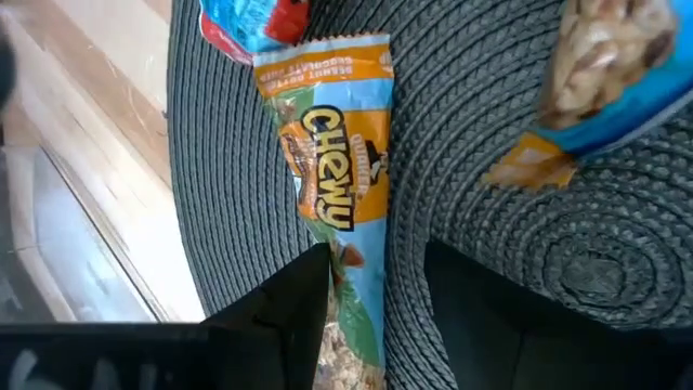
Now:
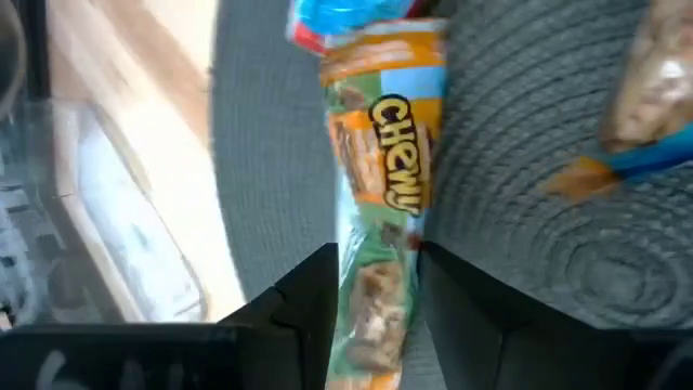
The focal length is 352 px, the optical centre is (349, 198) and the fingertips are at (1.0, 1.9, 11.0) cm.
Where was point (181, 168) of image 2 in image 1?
[141, 207]
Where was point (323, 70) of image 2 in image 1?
[261, 87]
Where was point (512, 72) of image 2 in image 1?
[457, 76]
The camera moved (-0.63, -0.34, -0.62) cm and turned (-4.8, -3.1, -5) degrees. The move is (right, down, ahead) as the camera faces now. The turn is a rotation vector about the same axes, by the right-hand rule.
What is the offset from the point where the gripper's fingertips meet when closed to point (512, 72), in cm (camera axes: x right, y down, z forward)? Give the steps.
In image 1: (457, 76)
Lens distortion: small
Without the rotation = (457, 76) rotated by (4.8, 3.1, 5) degrees = (494, 51)
Disparity in y = 51 - 72 = -21 px
Pixels from centre = 51 - 198 = -147 px
Depth = (focal length * move down - pixels from centre * move ahead) / disparity = (352 * (-0.34) - (-147) * (-0.62)) / (-21) = (-119.68 - 91.14) / (-21) = -210.82 / (-21) = 10.0 cm
Right of the camera = (x - centre x) * depth / focal length = (512 - 349) * 10.0 / 352 = 4.6 cm
Down from the camera = (y - centre y) * depth / focal length = (72 - 198) * 10.0 / 352 = -3.6 cm
From the fingertips = (right, down, depth) - fingertips = (4.6, -3.6, 10.0) - (1.0, 1.9, 11.0) = (3.6, -5.5, -1.0) cm
Between the fingers? no
